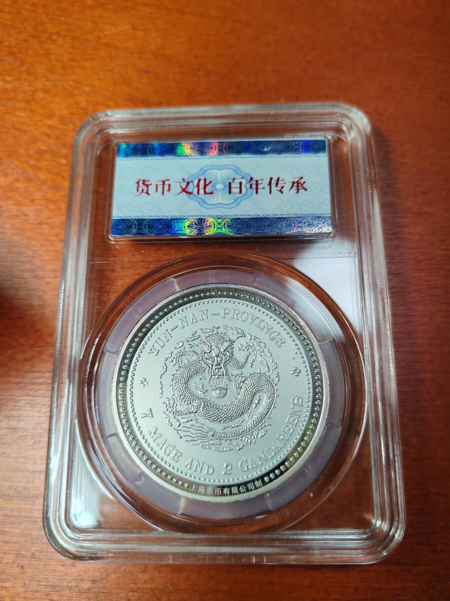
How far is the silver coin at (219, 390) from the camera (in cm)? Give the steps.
Endpoints: (219, 286), (219, 496)
Physical span ≈ 3.9 cm
Apparent span = 496 − 286 = 210 px
Focal length ≈ 470 px
Depth = focal length × physical span / apparent span = 470 × 3.9 / 210 = 8.7 cm
